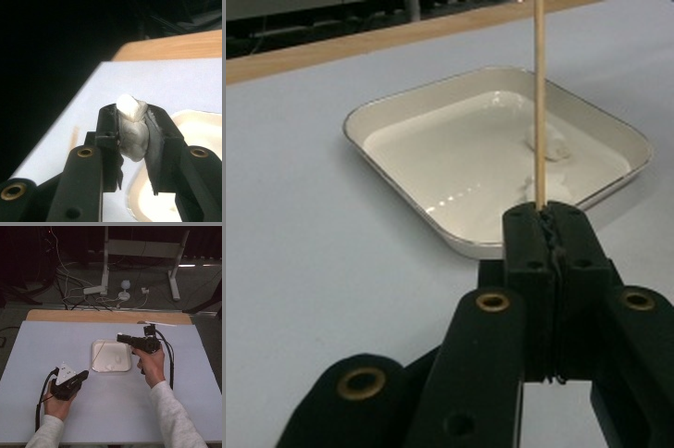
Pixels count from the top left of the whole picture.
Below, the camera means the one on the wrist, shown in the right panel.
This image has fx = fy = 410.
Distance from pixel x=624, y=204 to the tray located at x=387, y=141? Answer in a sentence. The actual distance between the tray located at x=387, y=141 and pixel x=624, y=204 is close to 155 millimetres.
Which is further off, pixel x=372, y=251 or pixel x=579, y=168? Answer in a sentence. Comparing how far pixel x=372, y=251 and pixel x=579, y=168 are from the camera, the farther is pixel x=579, y=168.
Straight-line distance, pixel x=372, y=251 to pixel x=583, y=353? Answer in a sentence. The vector from pixel x=372, y=251 to pixel x=583, y=353 has a length of 148 millimetres.
